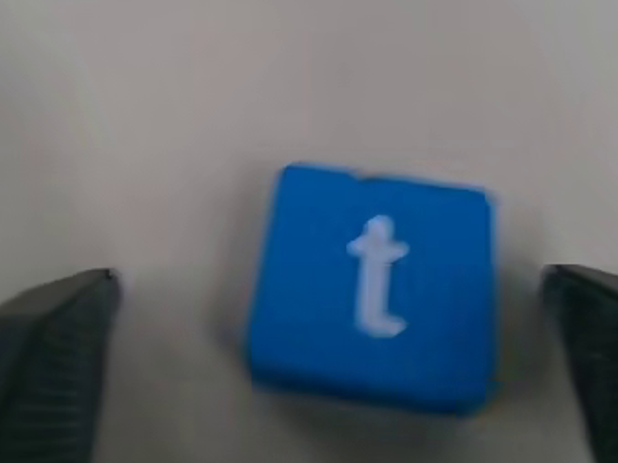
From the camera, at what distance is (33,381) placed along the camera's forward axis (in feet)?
0.221

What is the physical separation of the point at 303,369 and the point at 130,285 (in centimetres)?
3.6

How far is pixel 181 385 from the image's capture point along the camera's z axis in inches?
4.28

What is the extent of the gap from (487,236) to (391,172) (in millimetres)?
28

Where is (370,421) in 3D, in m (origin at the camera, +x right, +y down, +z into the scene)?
(0.009, 0.029, 0.108)

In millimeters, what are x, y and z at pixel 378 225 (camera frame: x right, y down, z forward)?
(10, -1, 107)

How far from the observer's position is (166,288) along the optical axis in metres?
0.116

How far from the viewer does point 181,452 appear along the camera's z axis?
0.340 ft

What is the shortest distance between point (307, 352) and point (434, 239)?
0.085 feet

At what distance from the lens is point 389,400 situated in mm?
96

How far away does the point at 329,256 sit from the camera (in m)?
0.104

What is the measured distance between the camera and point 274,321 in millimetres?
99

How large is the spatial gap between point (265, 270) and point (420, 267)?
2.2 centimetres

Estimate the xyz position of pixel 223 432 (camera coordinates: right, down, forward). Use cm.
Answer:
(-1.3, 3.0, 10.6)

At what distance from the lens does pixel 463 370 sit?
97 mm

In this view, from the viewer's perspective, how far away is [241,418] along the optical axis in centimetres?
10.7
